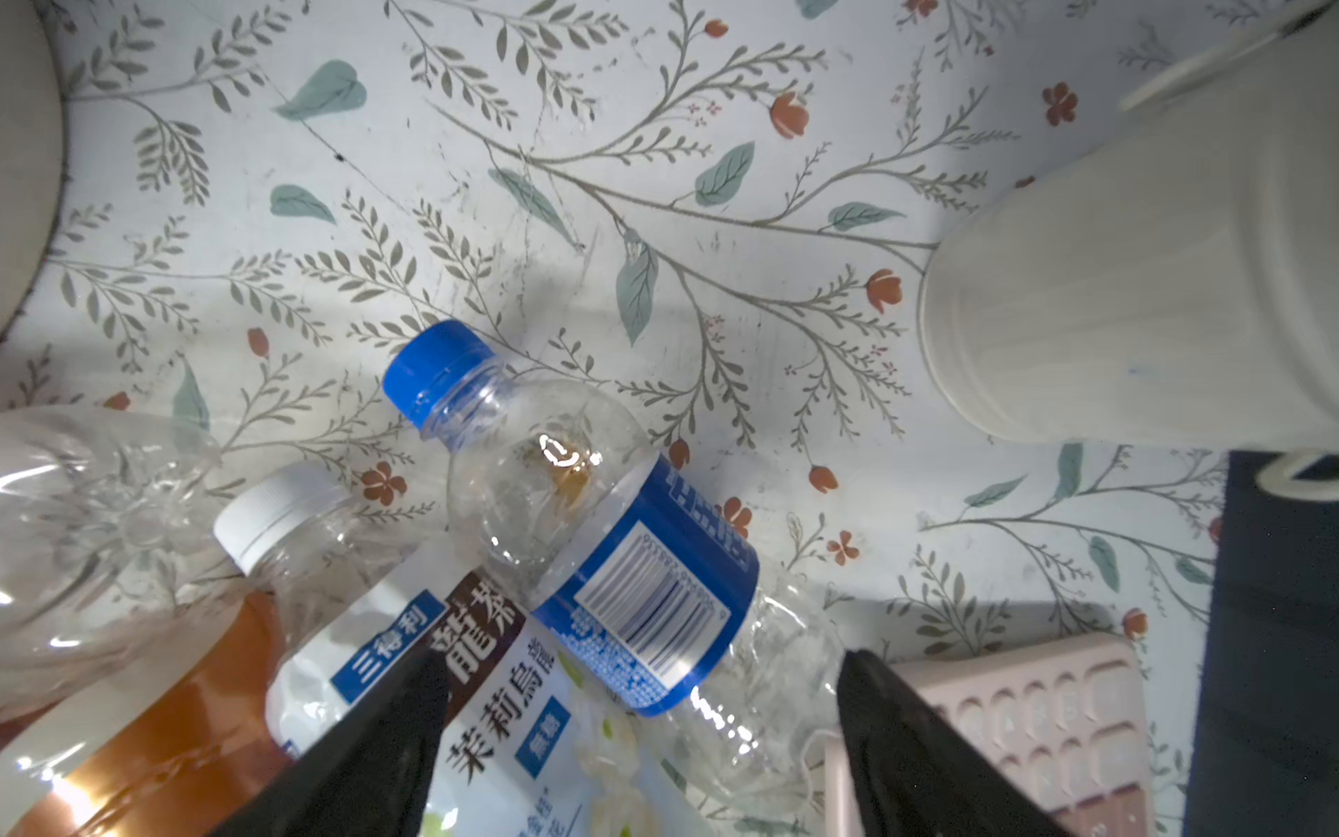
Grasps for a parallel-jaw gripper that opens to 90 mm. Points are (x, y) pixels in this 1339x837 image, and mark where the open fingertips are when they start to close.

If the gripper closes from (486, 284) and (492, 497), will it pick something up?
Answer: Yes

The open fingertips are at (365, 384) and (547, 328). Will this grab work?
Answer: Yes

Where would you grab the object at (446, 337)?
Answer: [[411, 430], [524, 340]]

